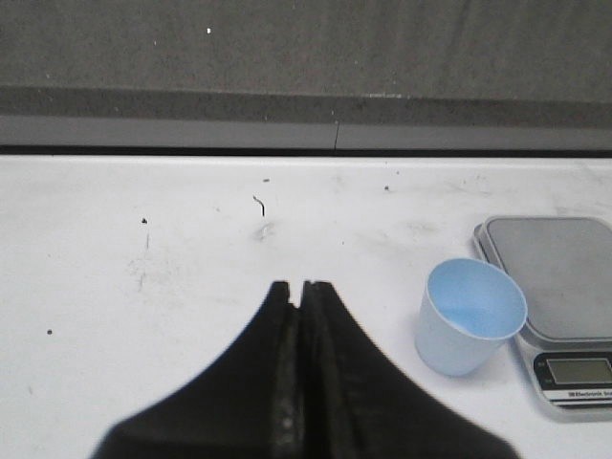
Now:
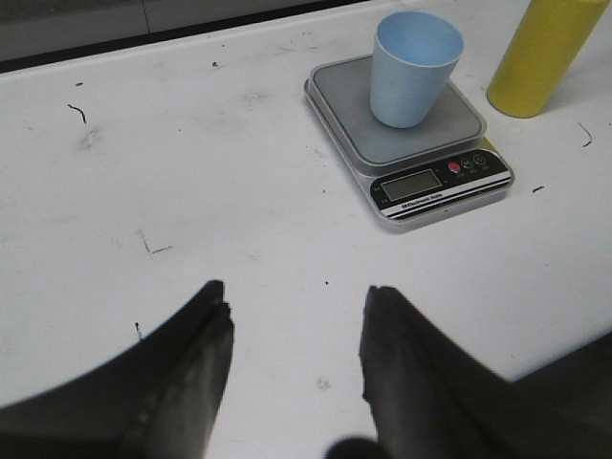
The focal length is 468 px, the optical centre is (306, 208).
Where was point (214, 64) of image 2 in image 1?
[386, 188]
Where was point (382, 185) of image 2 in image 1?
[547, 361]
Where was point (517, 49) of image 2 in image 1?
out of view
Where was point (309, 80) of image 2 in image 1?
[481, 227]
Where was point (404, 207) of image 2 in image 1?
[571, 395]
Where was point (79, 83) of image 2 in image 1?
[266, 179]
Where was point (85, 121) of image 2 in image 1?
[264, 215]
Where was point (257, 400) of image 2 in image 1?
out of view
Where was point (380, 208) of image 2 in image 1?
[542, 388]
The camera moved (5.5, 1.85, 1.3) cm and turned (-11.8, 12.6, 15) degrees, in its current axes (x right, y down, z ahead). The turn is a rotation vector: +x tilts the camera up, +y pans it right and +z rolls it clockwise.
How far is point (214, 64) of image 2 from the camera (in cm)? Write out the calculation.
Same point in image 1: (386, 188)
Lens distortion: small
Without the rotation = (386, 188) rotated by (11.8, -12.6, -15) degrees = (263, 84)
Disparity in x = 263 - 214 = 49 px
Pixels from centre = 263 - 306 = -43 px
Depth = (focal length * move right - pixels from centre * move ahead) / disparity = (468 * 5.5 - (-43) * 1.3) / 49 = (2574 - (-55.9)) / 49 = 2629.9 / 49 = 53.7 cm
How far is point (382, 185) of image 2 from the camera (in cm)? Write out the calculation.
Same point in image 1: (547, 361)
Lens distortion: small
Without the rotation = (547, 361) rotated by (11.8, -12.6, -15) degrees = (439, 206)
Disparity in x = 439 - 382 = 57 px
Pixels from centre = 439 - 306 = 133 px
Depth = (focal length * move right - pixels from centre * move ahead) / disparity = (468 * 5.5 - 133 * 1.3) / 57 = (2574 - 172.9) / 57 = 2401.1 / 57 = 42.1 cm
